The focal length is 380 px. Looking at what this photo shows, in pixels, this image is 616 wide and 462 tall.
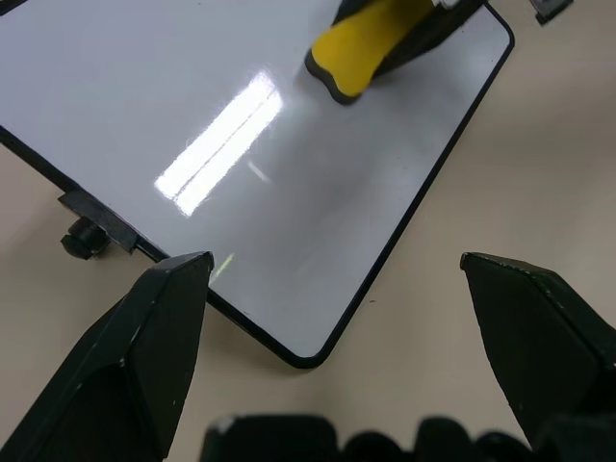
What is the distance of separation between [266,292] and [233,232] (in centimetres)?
2.9

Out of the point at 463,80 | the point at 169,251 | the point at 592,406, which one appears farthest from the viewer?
the point at 463,80

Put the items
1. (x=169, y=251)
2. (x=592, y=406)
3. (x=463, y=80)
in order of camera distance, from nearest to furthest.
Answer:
(x=592, y=406)
(x=169, y=251)
(x=463, y=80)

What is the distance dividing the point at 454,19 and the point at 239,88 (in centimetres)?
10.6

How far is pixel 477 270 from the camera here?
3.80 inches

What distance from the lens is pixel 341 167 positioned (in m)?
0.191

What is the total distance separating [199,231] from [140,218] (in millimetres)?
23

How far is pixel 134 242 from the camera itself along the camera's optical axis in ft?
0.464

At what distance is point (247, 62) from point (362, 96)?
64mm

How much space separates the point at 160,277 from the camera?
75 millimetres

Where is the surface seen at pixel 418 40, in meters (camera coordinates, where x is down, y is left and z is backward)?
(-0.092, -0.053, -0.180)

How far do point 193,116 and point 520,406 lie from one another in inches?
5.97

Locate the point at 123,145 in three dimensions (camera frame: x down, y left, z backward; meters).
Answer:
(-0.034, 0.071, -0.146)

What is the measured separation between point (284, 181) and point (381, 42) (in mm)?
85

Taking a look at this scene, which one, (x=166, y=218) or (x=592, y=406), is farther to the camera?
(x=166, y=218)

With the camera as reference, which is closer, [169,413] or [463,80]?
[169,413]

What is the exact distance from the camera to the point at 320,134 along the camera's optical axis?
18.9 cm

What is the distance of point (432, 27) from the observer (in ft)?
0.582

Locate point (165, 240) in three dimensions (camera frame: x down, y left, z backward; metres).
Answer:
(0.003, 0.055, -0.148)

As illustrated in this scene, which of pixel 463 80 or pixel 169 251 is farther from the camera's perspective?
pixel 463 80

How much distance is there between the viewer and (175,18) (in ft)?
0.540

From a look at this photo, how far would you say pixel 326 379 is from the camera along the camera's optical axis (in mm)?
178

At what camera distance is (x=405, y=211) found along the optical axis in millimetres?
205
